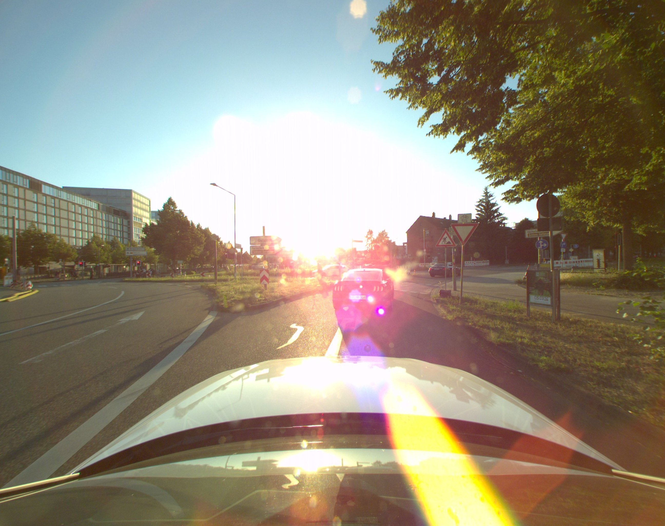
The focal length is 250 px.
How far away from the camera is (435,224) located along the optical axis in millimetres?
63257

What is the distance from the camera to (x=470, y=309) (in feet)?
25.2

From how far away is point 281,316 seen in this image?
7925 mm

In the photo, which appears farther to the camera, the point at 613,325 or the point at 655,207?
the point at 655,207

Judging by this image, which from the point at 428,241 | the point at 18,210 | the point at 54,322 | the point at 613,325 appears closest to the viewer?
the point at 613,325

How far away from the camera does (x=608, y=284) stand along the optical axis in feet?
37.7

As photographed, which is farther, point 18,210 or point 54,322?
point 18,210

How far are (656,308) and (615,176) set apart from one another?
331 cm

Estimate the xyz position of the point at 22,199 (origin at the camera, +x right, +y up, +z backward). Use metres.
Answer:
(-88.25, 17.15, -69.89)

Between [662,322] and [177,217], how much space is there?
56135 millimetres

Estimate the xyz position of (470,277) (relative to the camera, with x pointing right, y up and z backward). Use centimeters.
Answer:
(1285, -150, -2404)

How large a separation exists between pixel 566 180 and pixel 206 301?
13.6 metres

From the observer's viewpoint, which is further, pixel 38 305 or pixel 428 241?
pixel 428 241

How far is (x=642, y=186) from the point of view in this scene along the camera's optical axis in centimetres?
596

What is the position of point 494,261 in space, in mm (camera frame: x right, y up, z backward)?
(36340, -5, -57489)

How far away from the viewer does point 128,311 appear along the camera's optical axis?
9.18 meters

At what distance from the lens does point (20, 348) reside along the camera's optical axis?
4.92 m

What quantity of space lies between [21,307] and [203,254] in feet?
174

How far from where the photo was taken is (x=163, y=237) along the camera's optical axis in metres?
44.3

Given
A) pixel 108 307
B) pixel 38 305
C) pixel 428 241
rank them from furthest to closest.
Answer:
pixel 428 241, pixel 38 305, pixel 108 307

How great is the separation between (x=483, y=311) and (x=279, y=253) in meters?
9.39

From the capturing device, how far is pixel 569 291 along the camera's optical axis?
11603 mm

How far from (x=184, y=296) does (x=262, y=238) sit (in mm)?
5855
